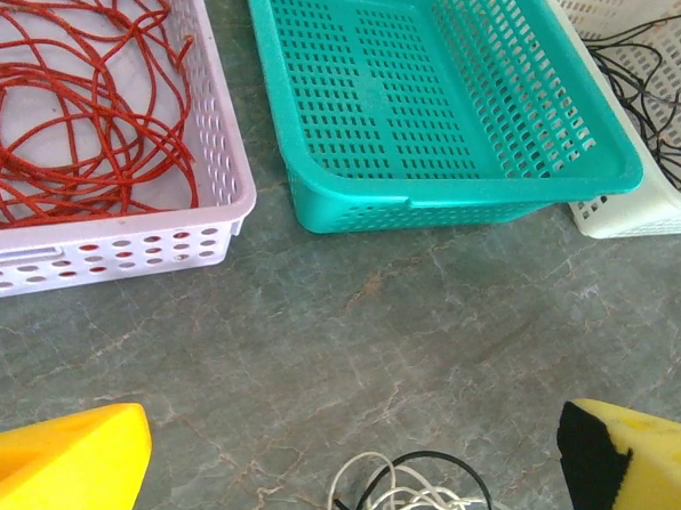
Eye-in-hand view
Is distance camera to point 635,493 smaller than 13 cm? yes
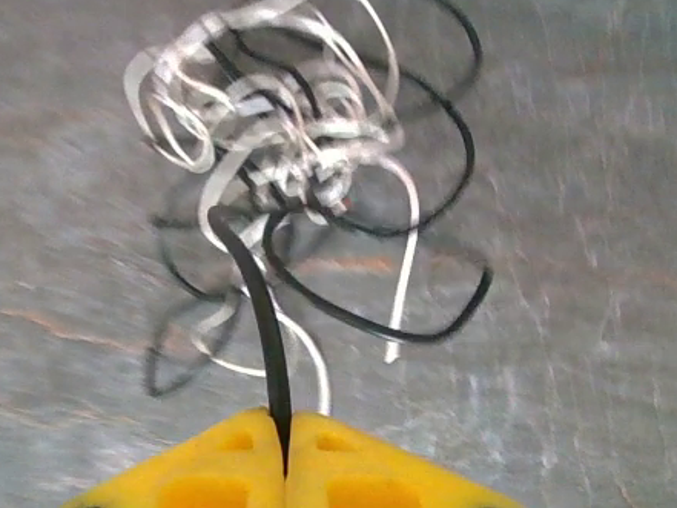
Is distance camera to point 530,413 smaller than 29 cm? yes
